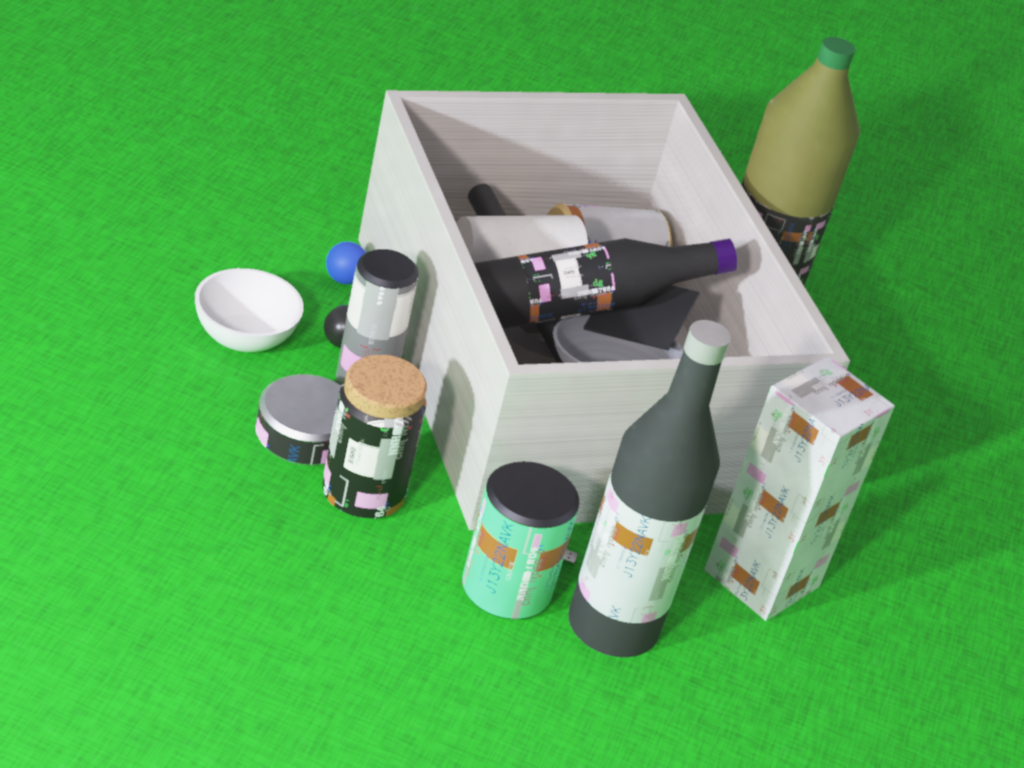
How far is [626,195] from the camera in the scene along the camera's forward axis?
2.016 metres

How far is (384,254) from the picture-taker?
1731 millimetres

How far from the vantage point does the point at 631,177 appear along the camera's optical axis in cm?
200.3

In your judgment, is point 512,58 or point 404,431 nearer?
point 404,431

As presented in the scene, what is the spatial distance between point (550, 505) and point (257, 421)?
293mm

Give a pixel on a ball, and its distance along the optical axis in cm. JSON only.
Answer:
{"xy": [344, 261], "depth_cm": 188.4}

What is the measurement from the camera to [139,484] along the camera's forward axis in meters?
1.652

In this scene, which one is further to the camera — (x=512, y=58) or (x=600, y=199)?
(x=512, y=58)

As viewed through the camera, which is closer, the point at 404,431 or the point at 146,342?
the point at 404,431

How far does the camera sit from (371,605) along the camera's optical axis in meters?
1.600

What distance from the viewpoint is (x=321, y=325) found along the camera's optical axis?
185.7 centimetres

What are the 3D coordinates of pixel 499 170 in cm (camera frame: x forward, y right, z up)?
(195.0, -1.2, 20.4)

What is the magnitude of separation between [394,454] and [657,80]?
2.762 feet

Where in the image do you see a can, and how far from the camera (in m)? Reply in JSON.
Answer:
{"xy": [298, 418], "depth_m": 1.699}

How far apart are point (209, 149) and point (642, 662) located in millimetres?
743

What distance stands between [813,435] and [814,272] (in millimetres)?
545

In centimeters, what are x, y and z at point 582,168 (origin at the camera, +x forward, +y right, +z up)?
(197.7, 6.8, 20.9)

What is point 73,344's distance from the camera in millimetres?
1768

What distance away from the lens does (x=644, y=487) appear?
1.503m
